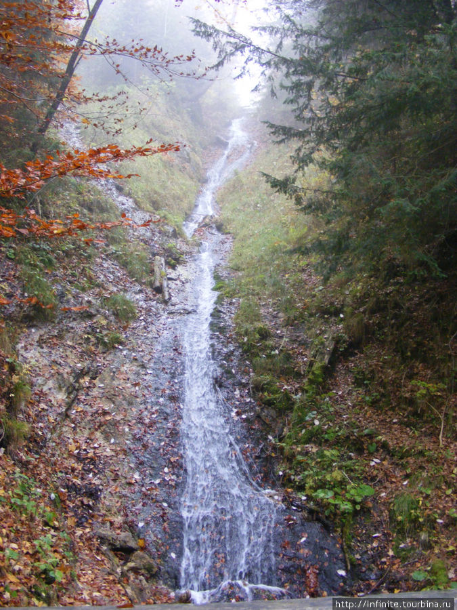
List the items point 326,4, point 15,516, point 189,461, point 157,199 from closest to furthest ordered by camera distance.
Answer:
1. point 15,516
2. point 189,461
3. point 326,4
4. point 157,199

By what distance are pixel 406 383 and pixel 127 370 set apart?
583cm

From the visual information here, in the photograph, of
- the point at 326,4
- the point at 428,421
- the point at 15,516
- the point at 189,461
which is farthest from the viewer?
the point at 326,4

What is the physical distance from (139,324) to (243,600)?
6.78 meters

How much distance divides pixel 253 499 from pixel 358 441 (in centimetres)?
209

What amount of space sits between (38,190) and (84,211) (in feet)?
12.2

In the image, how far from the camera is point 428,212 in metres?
4.90

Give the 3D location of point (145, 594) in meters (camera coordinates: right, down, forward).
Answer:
(-1.07, 3.74, 4.62)

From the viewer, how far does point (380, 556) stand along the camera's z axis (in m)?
4.90

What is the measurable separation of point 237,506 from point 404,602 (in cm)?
367

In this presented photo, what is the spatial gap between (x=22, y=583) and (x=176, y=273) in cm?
1109

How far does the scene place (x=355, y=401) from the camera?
22.4 feet

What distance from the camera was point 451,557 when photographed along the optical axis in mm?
4211

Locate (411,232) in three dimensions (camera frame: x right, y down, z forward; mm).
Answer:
(2567, -1018, 4996)

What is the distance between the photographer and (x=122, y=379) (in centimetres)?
799

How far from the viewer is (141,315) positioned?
10445mm

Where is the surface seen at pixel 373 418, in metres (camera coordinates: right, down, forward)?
(2.58, 2.02, 6.36)

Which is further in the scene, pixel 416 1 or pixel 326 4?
pixel 326 4

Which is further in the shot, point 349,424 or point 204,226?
point 204,226

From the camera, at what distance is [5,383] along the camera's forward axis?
5.45 metres

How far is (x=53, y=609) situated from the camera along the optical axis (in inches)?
97.8

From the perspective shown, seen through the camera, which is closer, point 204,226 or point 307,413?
point 307,413

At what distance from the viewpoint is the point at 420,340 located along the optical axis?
6445 mm
